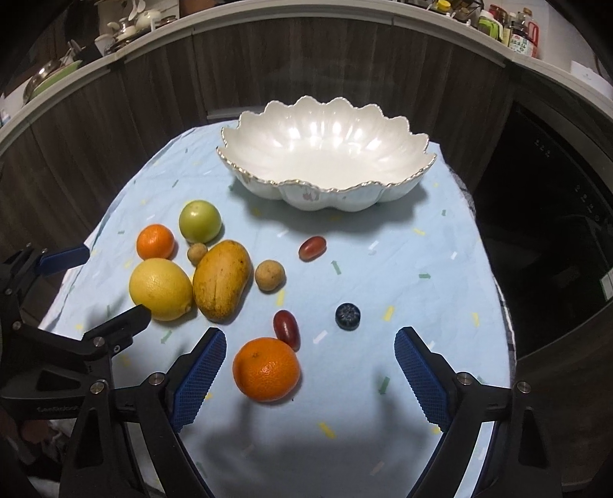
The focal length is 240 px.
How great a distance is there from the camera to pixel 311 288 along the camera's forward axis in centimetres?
21.3

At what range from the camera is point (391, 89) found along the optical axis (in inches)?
20.27

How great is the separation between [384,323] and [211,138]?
1.453 feet

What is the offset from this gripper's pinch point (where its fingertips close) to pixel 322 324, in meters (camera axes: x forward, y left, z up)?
(0.064, -0.009, -0.014)

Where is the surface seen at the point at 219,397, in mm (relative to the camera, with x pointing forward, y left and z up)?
(153, 70, -104)

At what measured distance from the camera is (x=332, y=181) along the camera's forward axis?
0.982 feet

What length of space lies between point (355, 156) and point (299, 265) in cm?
22.0

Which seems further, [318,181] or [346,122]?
[346,122]

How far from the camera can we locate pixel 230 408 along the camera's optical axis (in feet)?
0.486

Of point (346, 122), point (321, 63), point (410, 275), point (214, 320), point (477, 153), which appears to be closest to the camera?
point (214, 320)

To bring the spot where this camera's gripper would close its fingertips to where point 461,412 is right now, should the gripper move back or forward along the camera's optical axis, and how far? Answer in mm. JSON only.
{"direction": "back", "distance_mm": 79}

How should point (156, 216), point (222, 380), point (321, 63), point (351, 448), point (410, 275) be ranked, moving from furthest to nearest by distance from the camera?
point (321, 63) → point (156, 216) → point (410, 275) → point (222, 380) → point (351, 448)

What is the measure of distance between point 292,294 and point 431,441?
0.178 meters

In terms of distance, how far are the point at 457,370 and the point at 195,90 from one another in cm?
95.2

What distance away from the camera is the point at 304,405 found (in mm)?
153

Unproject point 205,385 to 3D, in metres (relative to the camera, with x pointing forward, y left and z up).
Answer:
(0.085, 0.045, -0.052)

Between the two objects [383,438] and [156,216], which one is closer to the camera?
[383,438]

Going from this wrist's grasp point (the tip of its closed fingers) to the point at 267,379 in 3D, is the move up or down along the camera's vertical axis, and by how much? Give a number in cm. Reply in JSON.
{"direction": "down", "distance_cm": 3.6}

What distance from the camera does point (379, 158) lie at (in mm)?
328

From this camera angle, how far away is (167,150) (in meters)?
0.369

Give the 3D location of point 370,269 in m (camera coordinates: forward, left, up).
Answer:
(0.224, -0.059, -0.005)

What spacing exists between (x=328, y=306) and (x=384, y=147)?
27.3 centimetres

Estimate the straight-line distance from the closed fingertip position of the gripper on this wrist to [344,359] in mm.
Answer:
66

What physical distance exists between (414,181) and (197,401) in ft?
0.815

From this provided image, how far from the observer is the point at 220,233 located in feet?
0.828

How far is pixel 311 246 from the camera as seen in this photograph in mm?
226

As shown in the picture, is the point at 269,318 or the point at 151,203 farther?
the point at 151,203
